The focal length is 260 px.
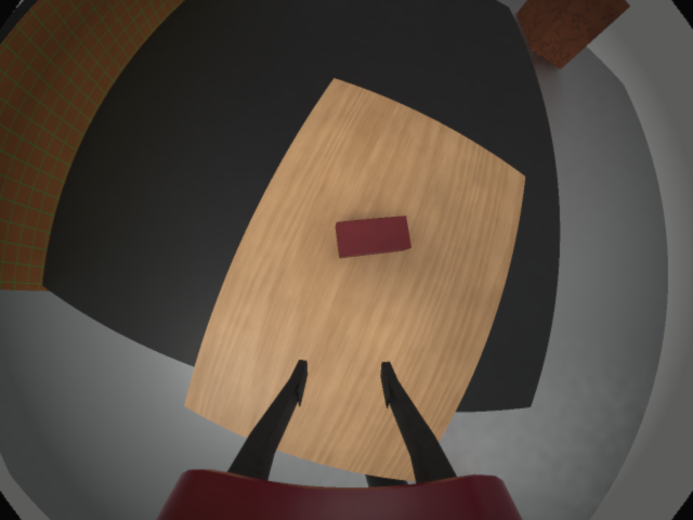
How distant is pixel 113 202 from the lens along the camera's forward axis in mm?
284

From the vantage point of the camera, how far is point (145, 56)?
1.020 ft

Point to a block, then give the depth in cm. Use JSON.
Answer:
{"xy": [373, 236], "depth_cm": 29.0}

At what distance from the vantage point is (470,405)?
0.311m

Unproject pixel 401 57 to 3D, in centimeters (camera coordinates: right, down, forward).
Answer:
(9.8, -36.2, 35.9)

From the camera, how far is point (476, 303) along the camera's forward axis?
32.5cm

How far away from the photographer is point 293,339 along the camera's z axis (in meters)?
0.297

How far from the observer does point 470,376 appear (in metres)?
0.314

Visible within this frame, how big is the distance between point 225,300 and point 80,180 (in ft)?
1.283

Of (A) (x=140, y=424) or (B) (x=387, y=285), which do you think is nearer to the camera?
(B) (x=387, y=285)

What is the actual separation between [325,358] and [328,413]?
0.254 ft

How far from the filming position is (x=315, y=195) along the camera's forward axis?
31.6cm

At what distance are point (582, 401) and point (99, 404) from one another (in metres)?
3.259

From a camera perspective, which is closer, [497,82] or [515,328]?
[515,328]

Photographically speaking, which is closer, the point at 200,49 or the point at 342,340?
the point at 342,340

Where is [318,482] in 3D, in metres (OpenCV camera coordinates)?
(-0.138, 1.116, 0.956)

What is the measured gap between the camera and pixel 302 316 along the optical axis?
0.985 ft

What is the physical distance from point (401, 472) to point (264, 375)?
25.4cm
